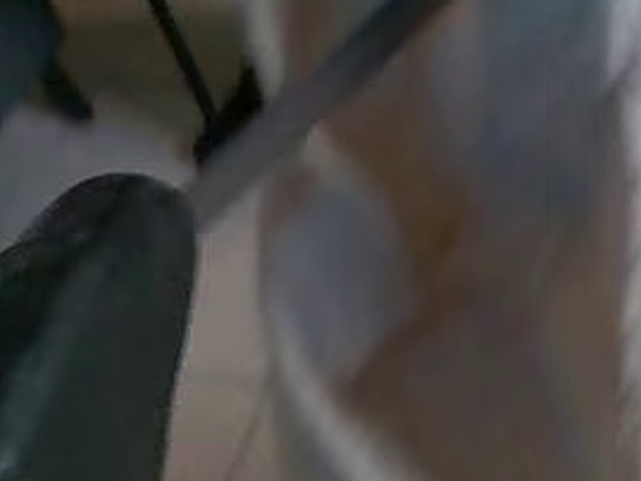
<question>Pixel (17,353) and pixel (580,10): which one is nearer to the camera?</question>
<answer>pixel (17,353)</answer>
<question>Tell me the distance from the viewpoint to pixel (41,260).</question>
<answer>~75 millimetres</answer>
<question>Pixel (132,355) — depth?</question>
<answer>~78 millimetres</answer>
